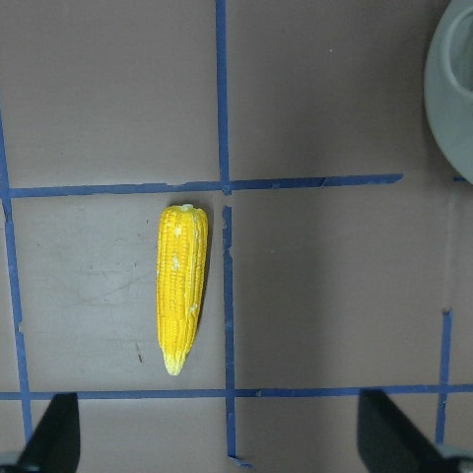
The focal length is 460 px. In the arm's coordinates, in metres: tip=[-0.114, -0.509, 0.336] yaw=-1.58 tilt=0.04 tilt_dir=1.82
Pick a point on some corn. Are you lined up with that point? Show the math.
Corn: at (181, 248)
Spot straight below the gripper: (204, 258)
Gap right in the image: about -0.022 m
Gap up in the image: about 0.012 m
Image right, in the arm's axes = (cos(yaw), sin(yaw)) = (cos(-1.58), sin(-1.58)) = (-0.009, -1.000)
Image up, in the arm's axes = (-sin(yaw), cos(yaw)) = (1.000, -0.009)
Move = gap right * image right + gap up * image up = -0.022 * (-0.009, -1.000) + 0.012 * (1.000, -0.009) = (0.012, 0.022) m
Goal = tip + move = (-0.114, -0.509) + (0.012, 0.022) = (-0.102, -0.487) m
Distance to move = sqrt(0.012^2 + 0.022^2) = 0.025 m
Lined up (within 0.02 m)? 0.025 >= 0.02, so no
